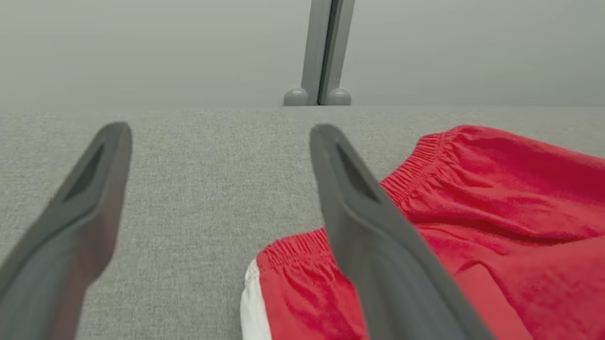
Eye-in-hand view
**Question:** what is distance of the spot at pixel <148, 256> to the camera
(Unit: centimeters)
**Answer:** Around 26.6 cm.

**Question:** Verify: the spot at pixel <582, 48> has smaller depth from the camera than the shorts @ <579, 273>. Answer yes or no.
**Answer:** No.

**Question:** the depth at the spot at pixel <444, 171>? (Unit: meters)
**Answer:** It's about 0.323 m away.

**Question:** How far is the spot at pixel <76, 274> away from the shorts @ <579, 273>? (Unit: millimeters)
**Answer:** It's about 237 mm.

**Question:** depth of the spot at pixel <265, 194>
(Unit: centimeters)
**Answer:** I'd estimate 32.4 cm.

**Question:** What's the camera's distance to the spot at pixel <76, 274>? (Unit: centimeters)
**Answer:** I'd estimate 7.2 cm.

